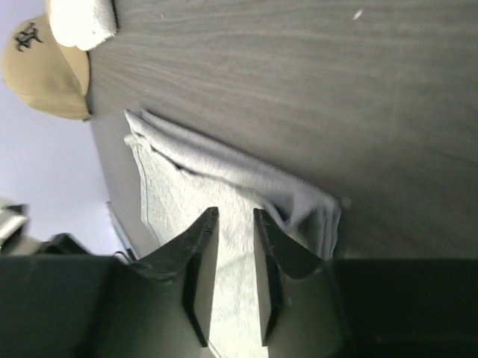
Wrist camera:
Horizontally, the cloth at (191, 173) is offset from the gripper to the left.
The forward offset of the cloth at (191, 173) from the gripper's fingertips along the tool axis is 5.3 cm.
